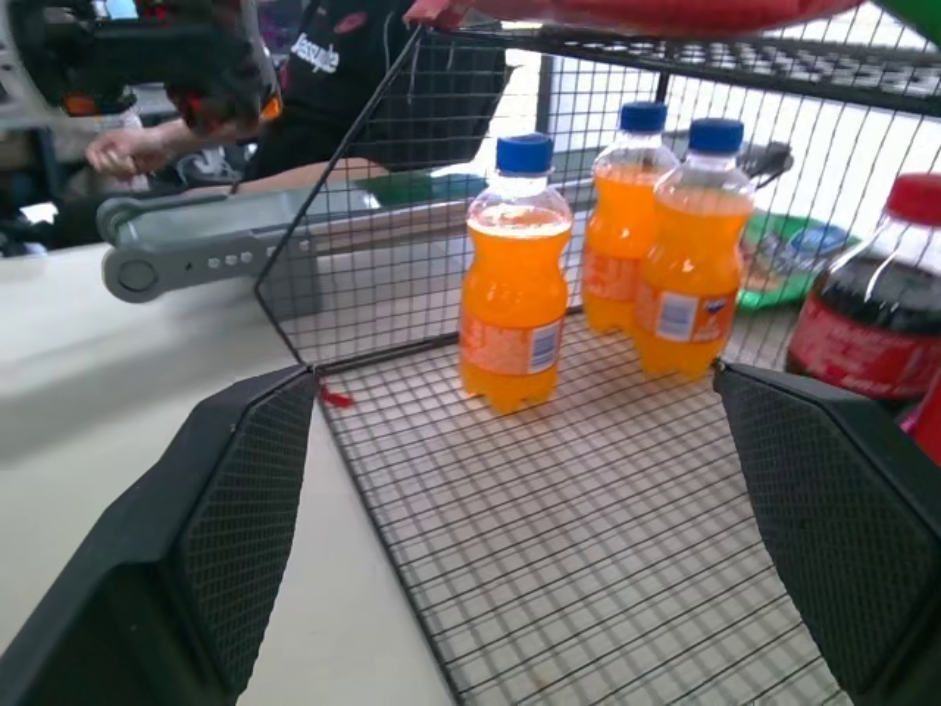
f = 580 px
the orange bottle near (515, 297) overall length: 16 cm
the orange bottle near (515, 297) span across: 5 cm
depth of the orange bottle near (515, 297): 31 cm
